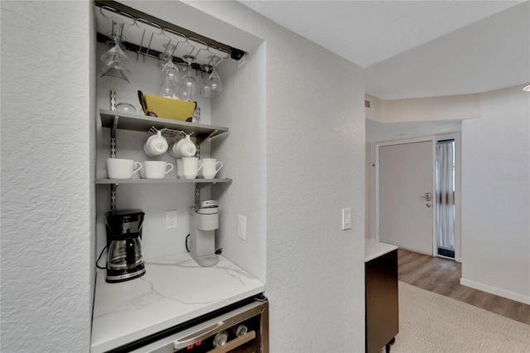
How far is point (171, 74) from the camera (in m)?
1.26
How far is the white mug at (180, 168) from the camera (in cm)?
126.8
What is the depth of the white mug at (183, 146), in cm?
124.8
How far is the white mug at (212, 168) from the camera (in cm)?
129.2
